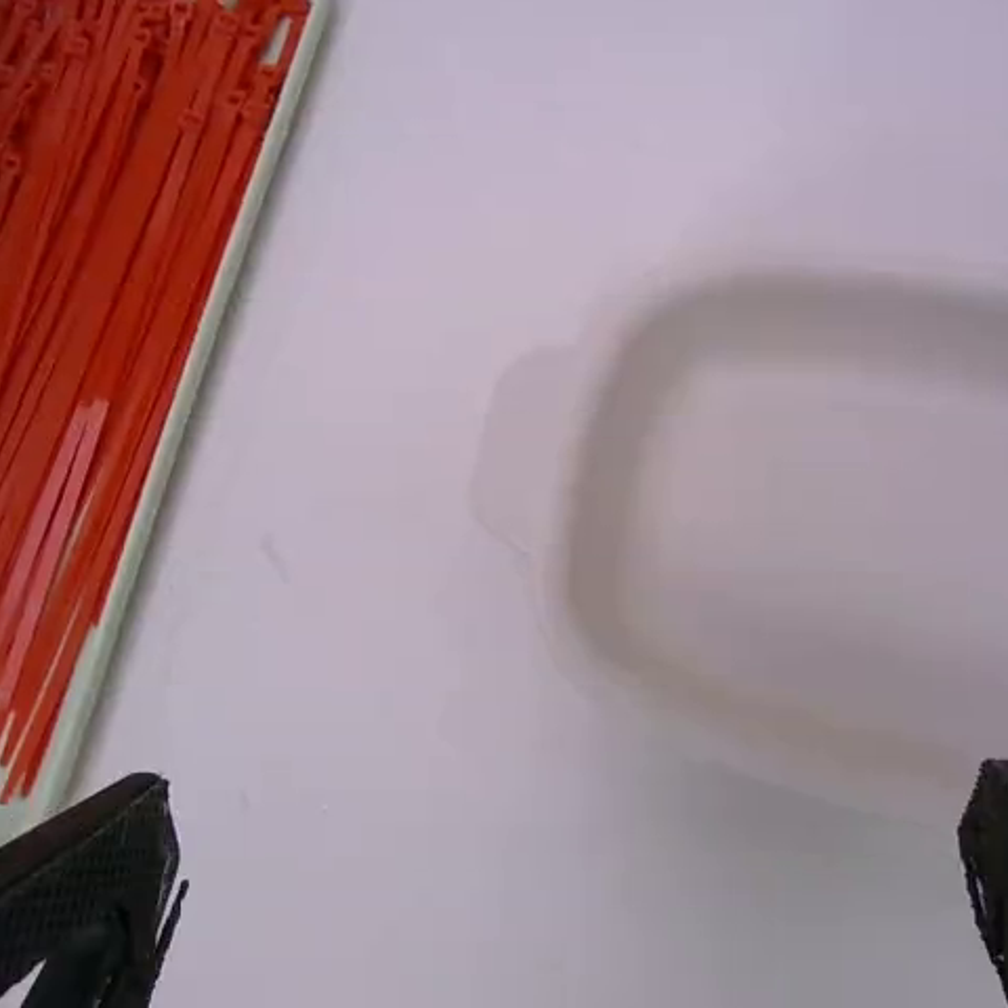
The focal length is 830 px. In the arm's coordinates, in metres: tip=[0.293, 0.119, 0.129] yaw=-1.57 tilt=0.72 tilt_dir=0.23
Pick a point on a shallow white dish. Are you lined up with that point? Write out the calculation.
Shallow white dish: pixel (887, 534)
Spot straight below the gripper: (682, 755)
Offset right in the image ≈ 0.066 m
Offset up in the image ≈ 0.065 m
Image right, in the arm's axes = (cos(yaw), sin(yaw)) = (cos(-1.57), sin(-1.57)) = (0.001, -1.000)
Image up, in the arm's axes = (-sin(yaw), cos(yaw)) = (1.000, 0.001)
Move = offset right · image right + offset up · image up = 0.066 · (0.001, -1.000) + 0.065 · (1.000, 0.001) = (0.065, -0.066) m
New position = tip + move = (0.293, 0.119) + (0.065, -0.066) = (0.358, 0.053) m
Length of the move = √(0.065² + (-0.066)²) = 0.093 m
Lined up (within 0.02 m)? 0.093 ≥ 0.02, so no
